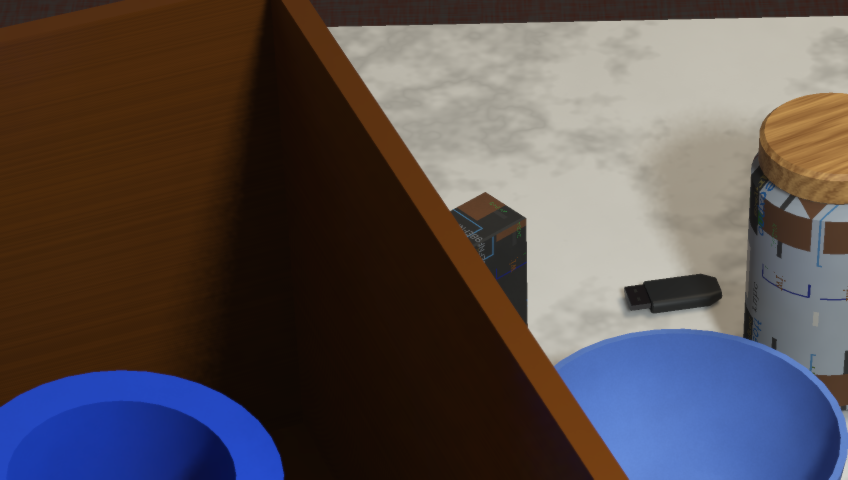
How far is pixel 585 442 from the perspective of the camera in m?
0.822

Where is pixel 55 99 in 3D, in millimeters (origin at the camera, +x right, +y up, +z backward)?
(-137, 52, -1031)

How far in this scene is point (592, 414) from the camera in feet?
3.700

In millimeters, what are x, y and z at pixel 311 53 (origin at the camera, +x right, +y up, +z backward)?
(-41, 67, -1002)

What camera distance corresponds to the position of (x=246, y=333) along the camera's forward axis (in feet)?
3.699

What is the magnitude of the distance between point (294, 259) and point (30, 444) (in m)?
0.198

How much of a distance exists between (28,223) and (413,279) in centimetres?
18.7

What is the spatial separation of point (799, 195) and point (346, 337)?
7.53 inches

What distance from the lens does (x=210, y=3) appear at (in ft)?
3.385

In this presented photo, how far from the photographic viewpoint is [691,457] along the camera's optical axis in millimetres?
1134

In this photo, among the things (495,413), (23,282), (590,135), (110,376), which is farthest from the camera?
(590,135)

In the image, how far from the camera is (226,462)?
94.0cm

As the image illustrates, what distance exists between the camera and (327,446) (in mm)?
1133

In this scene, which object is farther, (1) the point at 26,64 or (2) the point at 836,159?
(2) the point at 836,159

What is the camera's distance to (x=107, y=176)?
1.059m

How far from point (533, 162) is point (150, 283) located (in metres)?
0.279

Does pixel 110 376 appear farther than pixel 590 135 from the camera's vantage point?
No

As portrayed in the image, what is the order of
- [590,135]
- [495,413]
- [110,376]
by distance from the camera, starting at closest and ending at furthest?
1. [495,413]
2. [110,376]
3. [590,135]

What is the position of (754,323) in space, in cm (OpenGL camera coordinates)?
(13.8, -3.5, -115.4)

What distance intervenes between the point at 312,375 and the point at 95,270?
104 mm

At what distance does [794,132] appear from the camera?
3.651ft

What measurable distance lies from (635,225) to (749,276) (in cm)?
13.3
